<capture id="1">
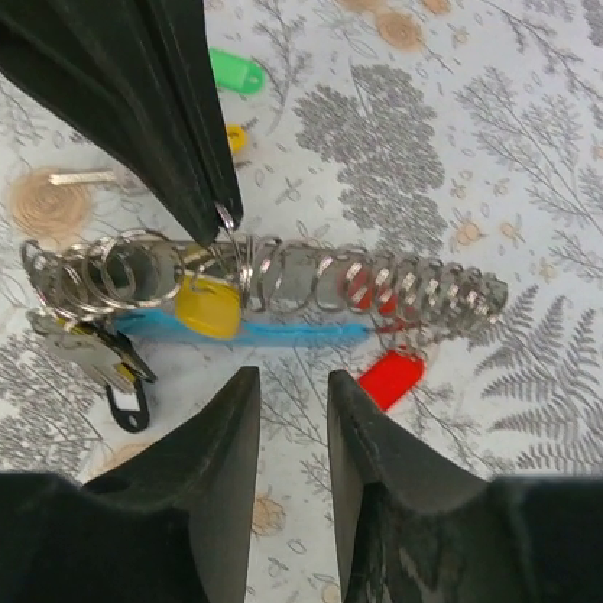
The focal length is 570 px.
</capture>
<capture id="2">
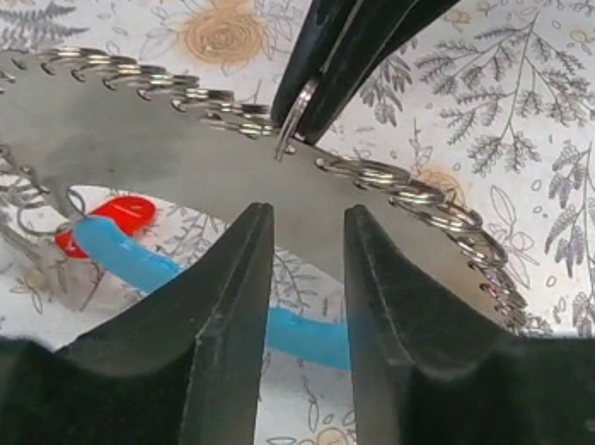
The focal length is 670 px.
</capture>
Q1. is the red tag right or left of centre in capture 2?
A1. left

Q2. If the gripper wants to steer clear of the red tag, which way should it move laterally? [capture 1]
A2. left

